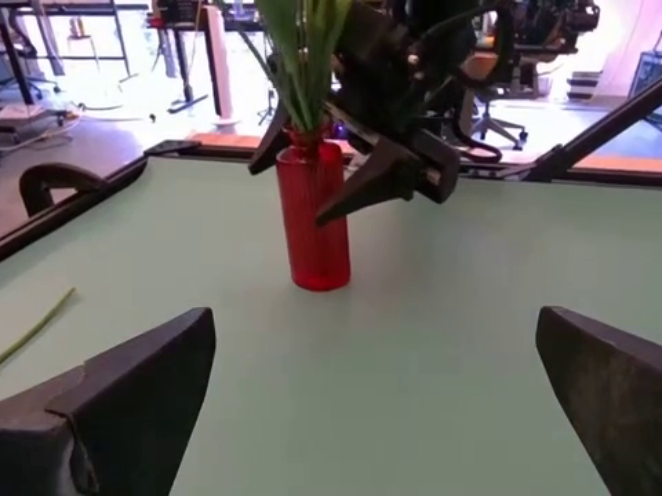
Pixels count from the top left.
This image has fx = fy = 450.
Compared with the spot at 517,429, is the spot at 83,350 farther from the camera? Yes
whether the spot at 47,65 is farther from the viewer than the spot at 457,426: Yes
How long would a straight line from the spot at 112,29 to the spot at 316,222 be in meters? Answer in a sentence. From the spot at 112,29 to the spot at 316,222 it is 4.543m.
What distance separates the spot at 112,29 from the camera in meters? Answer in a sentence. The photo places the spot at 112,29 at a depth of 3.959m.
